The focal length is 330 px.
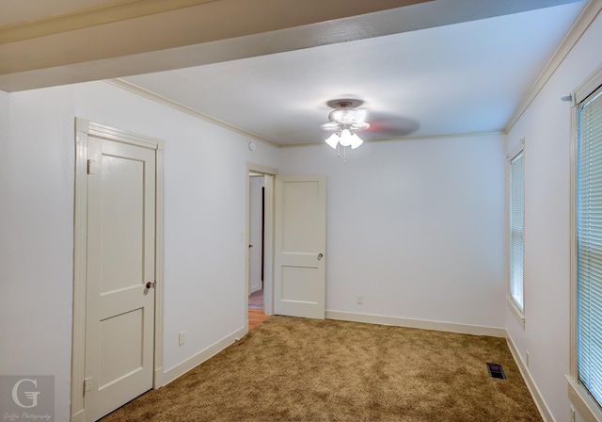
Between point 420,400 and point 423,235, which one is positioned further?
point 423,235

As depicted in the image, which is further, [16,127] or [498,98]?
[498,98]

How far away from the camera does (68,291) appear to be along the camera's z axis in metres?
2.25

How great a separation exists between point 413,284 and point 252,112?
3102 mm

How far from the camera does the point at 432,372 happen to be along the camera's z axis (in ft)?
10.8

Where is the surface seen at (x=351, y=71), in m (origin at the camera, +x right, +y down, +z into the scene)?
(0.36, -1.01, 2.42)

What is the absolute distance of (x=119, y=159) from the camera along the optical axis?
8.69ft

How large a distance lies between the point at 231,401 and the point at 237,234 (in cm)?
195

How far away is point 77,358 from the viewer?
2.29 metres

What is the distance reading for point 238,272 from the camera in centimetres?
424

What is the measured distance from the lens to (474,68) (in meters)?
2.36

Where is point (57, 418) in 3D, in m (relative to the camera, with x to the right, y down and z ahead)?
(-1.58, 1.35, 2.18)

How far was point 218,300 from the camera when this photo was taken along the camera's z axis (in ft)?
12.6

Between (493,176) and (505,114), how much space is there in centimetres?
98

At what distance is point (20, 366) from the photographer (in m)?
1.97

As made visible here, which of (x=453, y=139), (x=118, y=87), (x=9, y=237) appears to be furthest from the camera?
(x=453, y=139)

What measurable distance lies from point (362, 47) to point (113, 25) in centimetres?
136

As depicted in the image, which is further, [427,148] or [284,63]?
[427,148]

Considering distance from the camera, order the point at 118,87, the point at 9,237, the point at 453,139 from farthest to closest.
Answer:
1. the point at 453,139
2. the point at 118,87
3. the point at 9,237

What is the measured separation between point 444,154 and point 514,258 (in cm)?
156

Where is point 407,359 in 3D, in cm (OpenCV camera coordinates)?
(114, 158, 358)

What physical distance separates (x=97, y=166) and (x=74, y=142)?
22 centimetres

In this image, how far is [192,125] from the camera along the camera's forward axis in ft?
11.2
